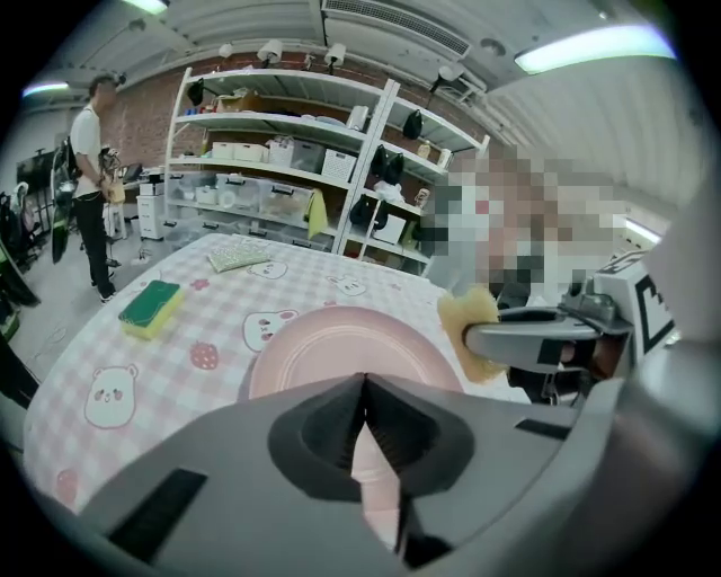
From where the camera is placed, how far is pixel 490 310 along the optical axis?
0.122m

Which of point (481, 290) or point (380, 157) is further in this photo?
point (380, 157)

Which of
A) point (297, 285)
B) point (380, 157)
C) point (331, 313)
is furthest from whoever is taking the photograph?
point (380, 157)

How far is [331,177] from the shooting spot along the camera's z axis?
1243 millimetres

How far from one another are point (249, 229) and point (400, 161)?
1433mm

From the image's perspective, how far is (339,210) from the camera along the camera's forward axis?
5.743ft

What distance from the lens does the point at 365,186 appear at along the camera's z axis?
1512 millimetres

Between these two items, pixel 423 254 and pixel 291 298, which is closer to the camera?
pixel 291 298

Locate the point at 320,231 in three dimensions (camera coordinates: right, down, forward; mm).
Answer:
(-353, -520, 1454)

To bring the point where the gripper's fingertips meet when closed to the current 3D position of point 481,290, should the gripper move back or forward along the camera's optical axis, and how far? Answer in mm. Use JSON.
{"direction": "forward", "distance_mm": 20}

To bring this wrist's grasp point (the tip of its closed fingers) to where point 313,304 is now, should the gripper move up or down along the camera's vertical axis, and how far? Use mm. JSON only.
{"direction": "up", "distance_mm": 27}

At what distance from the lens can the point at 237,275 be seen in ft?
0.934

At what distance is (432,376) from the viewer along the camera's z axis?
21.7 cm

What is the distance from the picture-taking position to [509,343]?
0.311ft

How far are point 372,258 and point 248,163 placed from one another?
1.560 meters

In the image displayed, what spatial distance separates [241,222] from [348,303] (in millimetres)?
1622

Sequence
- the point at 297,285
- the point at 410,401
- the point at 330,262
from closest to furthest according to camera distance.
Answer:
the point at 410,401, the point at 297,285, the point at 330,262

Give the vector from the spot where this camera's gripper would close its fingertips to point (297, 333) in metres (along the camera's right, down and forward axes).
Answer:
(-0.085, 0.000, 0.092)

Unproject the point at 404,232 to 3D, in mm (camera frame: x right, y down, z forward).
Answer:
(465, -594, 1686)

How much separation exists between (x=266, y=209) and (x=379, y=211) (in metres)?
0.937

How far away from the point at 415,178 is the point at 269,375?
2.265 meters

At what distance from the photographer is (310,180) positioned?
1399mm

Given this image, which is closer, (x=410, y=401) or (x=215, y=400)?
(x=410, y=401)

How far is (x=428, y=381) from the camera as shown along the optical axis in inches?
8.38

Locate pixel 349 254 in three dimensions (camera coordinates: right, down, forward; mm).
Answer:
(-111, -384, 1802)

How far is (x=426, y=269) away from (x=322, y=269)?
1.594 metres

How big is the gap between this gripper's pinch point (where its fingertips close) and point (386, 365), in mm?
128
